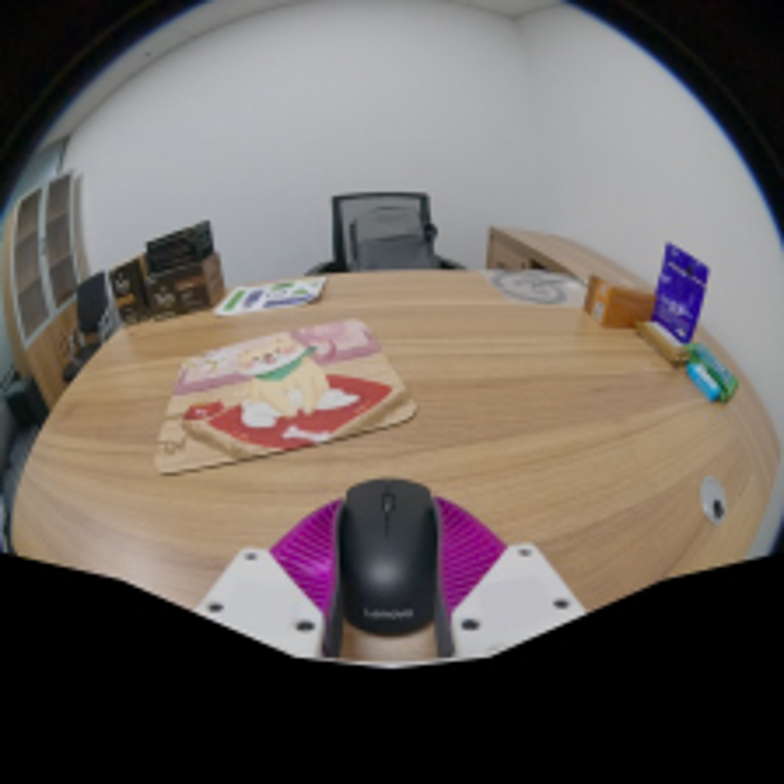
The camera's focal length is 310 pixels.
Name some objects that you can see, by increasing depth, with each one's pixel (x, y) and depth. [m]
cartoon dog mouse pad: [260, 397], 0.291 m
dark brown box: [190, 288], 0.459 m
black mesh office chair: [369, 229], 1.079 m
wooden cabinet: [509, 246], 1.085 m

